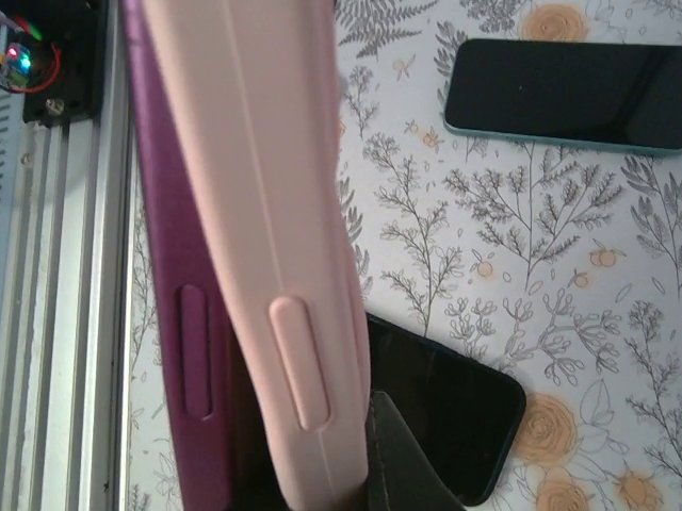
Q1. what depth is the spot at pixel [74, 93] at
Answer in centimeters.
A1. 37

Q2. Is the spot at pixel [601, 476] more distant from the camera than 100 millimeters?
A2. Yes.

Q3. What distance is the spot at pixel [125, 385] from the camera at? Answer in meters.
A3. 0.32

